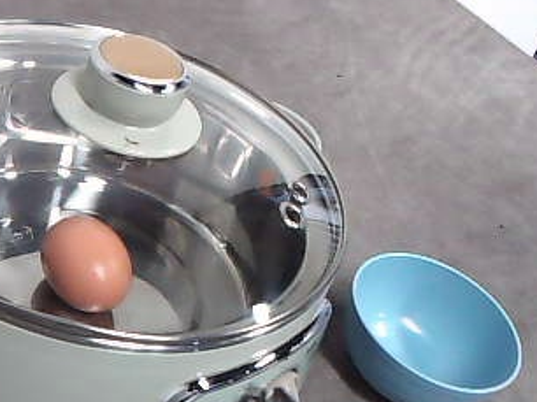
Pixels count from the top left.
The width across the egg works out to 4.4 centimetres.
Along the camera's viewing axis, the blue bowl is 54.8 centimetres out.
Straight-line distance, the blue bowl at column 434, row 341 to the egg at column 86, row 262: 25.5 centimetres.
